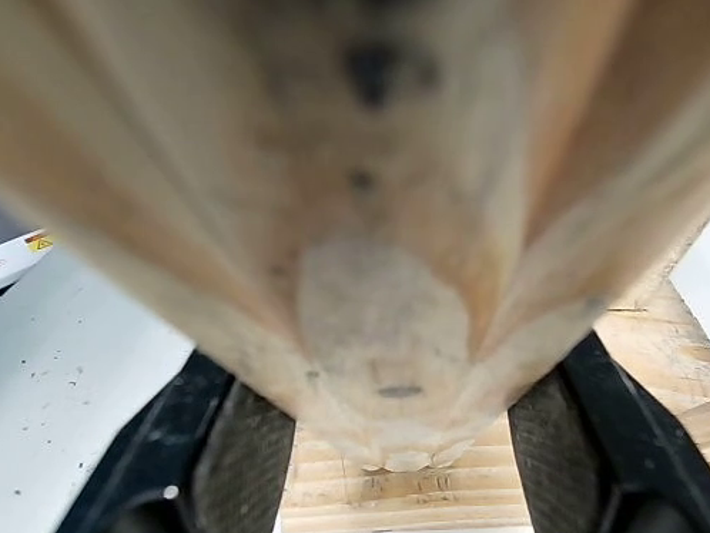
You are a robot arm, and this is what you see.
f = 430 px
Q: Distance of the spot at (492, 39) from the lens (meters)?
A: Roughly 0.033 meters
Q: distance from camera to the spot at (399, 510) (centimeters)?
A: Roughly 17.5 centimeters
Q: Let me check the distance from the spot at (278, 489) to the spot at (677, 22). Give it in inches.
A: Roughly 3.2 inches
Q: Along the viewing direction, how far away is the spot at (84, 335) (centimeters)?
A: Roughly 25.2 centimeters
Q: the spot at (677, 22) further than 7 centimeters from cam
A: No
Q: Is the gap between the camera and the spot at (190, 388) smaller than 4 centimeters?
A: No
